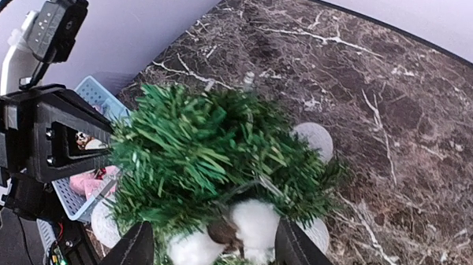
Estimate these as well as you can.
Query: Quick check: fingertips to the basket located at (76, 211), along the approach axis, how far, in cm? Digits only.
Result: 21.3
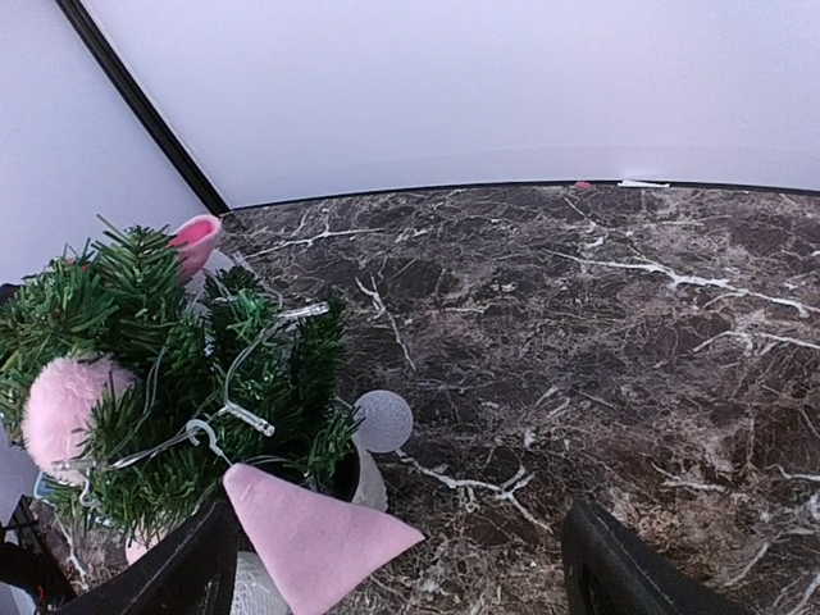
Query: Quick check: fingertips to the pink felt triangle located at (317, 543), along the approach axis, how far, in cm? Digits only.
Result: 5.3
